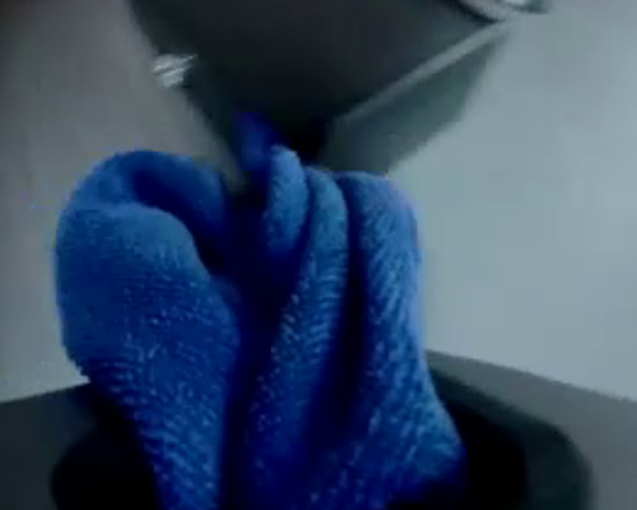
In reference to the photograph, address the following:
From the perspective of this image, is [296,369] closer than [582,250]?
Yes

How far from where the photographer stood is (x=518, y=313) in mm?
201

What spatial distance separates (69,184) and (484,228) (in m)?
0.26

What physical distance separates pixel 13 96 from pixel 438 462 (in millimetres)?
338

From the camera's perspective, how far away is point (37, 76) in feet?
0.73

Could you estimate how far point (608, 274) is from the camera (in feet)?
0.70

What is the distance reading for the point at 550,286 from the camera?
207 mm

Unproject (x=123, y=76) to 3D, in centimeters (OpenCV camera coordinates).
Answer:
(-14.7, -12.6, 22.9)

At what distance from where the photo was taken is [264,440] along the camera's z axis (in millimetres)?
86

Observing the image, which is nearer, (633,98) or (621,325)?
(621,325)

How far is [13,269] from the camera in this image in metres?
0.18

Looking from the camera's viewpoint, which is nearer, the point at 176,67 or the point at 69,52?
the point at 176,67

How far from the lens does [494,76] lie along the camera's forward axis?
0.26 m

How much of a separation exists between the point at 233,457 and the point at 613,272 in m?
0.25

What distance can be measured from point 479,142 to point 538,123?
0.208 feet

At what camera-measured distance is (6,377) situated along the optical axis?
0.17 meters

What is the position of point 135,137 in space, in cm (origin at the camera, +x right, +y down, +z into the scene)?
(-12.0, -7.2, 21.4)

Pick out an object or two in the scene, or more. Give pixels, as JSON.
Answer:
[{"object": "tray", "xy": [296, 10]}, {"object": "cloth", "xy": [259, 313]}]
